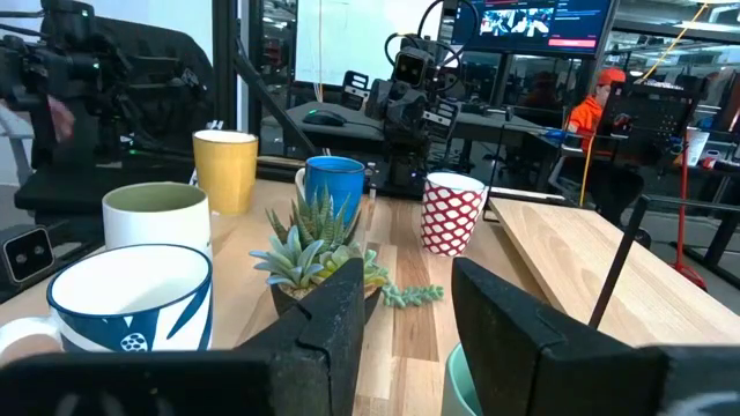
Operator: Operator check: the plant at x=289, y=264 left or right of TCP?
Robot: left
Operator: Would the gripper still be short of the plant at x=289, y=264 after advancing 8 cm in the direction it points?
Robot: yes
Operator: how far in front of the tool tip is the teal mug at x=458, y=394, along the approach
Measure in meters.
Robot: 0.04
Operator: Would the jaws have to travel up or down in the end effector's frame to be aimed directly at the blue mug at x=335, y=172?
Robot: down
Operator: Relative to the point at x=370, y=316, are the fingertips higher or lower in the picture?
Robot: higher
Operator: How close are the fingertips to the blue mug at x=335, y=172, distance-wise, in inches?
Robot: 16
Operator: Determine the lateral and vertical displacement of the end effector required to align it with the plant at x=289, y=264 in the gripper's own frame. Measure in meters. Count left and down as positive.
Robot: 0.08, 0.09
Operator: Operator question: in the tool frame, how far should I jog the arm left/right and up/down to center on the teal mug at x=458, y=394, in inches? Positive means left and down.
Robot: -1, 4
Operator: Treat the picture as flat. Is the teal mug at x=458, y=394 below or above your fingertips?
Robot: below
